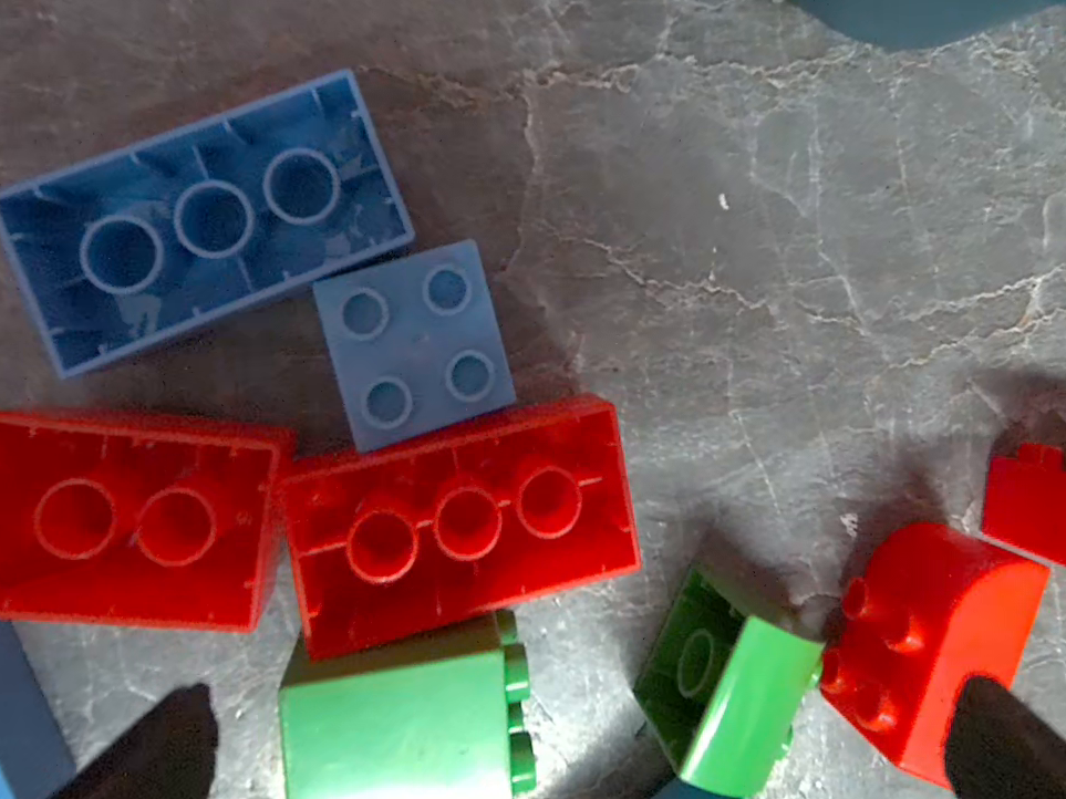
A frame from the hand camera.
If someone pokes the left side of the rounded red brick at (x=937, y=628) from the camera's perspective, does it slide farther or closer with respect to the pale square? farther
If the arm picks up objects in order from the right of the image to the left, which does it grab first, the tipped green brick at (x=730, y=692) or the pale square? the tipped green brick
Sweeping a ruler's edge bottom-to-top across the picture, which object does it meet first, the rounded red brick at (x=937, y=628) or the upturned blue brick at (x=200, y=221)? the rounded red brick
Does a tool sliding straight from the rounded red brick at (x=937, y=628) to the upturned blue brick at (x=200, y=221) move toward the image's right edge? no
Splitting the photo down the middle, which half would be wrong to throw away if the upturned blue brick at (x=200, y=221) is needed, right or left? left
